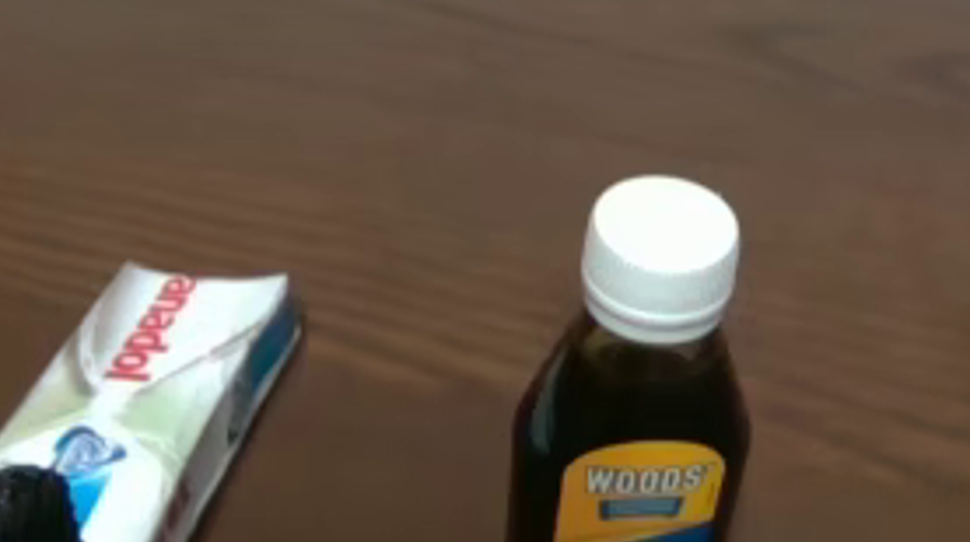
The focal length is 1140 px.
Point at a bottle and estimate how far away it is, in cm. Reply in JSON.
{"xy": [632, 431], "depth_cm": 23.2}
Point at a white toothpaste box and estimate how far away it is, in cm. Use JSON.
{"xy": [141, 407], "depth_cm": 27.3}
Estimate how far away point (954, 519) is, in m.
0.304
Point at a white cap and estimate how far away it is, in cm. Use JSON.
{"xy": [663, 222], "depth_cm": 22.1}
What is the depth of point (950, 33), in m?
0.554
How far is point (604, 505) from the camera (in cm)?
24.3
